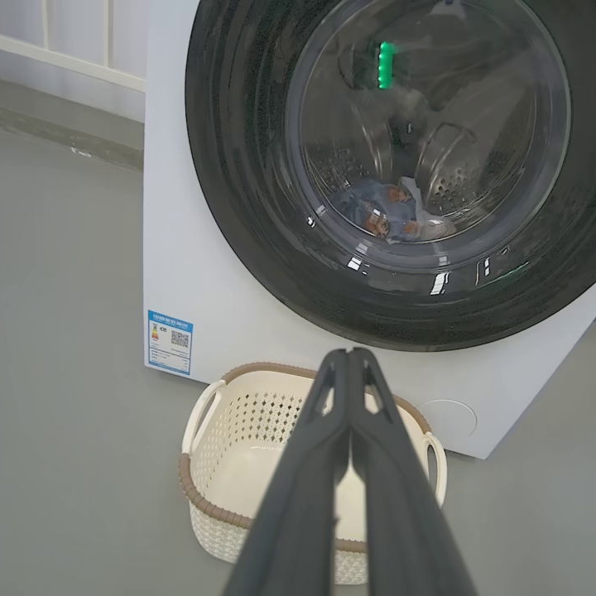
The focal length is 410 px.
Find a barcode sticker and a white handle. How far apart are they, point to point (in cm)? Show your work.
Barcode sticker: pixel (168, 332), depth ≈ 58.0 cm
White handle: pixel (216, 386), depth ≈ 47.8 cm
Difference across the image ≈ 11.8 cm
Depth difference = 58.0 − 47.8 = 10.2 cm
Total distance = √(difference across the image² + depth difference²) = √(11.8² + 10.2²) = 15.6 cm
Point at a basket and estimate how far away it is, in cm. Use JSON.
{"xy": [234, 439], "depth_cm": 55.9}
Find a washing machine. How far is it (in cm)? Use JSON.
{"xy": [415, 151], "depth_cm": 48.6}
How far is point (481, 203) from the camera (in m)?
0.499
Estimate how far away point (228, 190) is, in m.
0.434
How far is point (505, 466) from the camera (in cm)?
69.4
